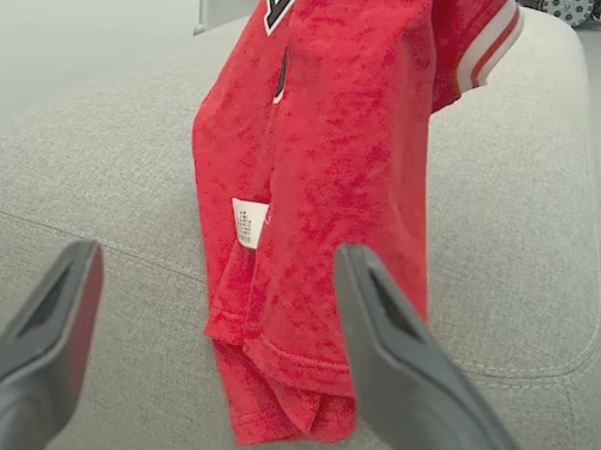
distance from camera to point 261,159? [cm]
=> 33.1 cm.
Not the pixel distance, the real one: how far is point 129,414 from point 261,159? [cm]
=> 20.0 cm.
Please report how much more distance separates the camera from point 479,16 than from point 436,408. [cm]
=> 21.5 cm.
How far from the camera would you say point 129,414 is? [cm]
=> 38.7 cm.
What distance separates point 473,16 from the camera? [cm]
=> 29.2 cm.
Is the separation between point 295,392 and the camera under 15 cm?
=> No.
How long would a straight line from point 295,392 to point 454,56 be? [cm]
=> 19.0 cm.
How far off is point 436,408 from point 479,16? [cm]
=> 25.5 cm.
